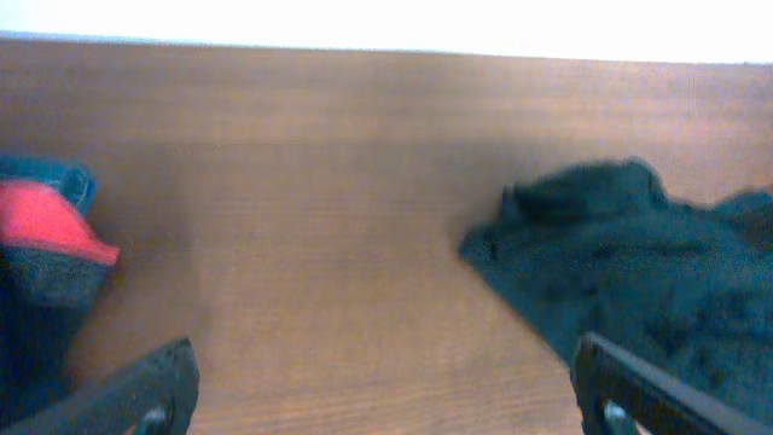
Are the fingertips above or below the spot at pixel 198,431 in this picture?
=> Above.
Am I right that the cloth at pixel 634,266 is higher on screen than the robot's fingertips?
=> Yes.
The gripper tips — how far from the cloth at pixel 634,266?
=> 34.4 centimetres.
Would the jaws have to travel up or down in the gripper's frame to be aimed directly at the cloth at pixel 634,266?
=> Down.
